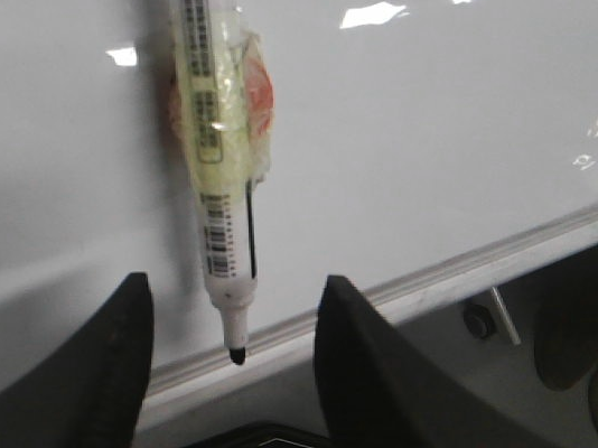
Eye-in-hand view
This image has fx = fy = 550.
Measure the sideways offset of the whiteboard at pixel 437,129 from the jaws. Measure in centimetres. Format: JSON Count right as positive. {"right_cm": 7.3}
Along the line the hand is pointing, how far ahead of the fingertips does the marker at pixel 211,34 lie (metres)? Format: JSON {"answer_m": 0.033}
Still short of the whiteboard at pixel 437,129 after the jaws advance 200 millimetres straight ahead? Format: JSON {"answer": false}
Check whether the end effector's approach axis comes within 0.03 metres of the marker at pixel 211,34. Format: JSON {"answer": false}
